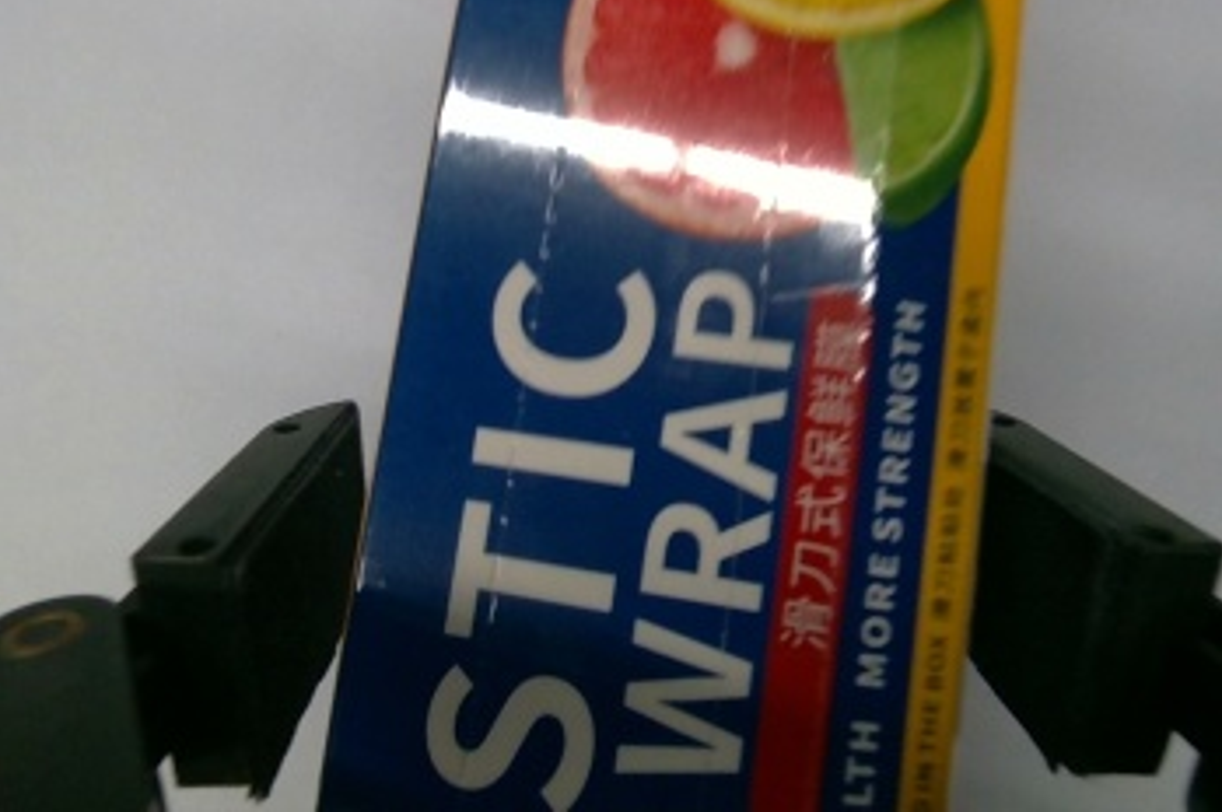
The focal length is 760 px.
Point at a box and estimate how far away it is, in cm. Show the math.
Position in the image: (660, 617)
Edges: (397, 369), (984, 417)
Size in pixels = sqrt((984 - 397)^2 + (417 - 369)^2) = 589 px
Actual size ≈ 5.0 cm
Distance = focal length * actual size / size in pixels = 760 * 5.0 / 589 = 6.5 cm
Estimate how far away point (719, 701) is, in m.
0.063
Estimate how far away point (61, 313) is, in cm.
13.0
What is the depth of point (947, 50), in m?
0.066
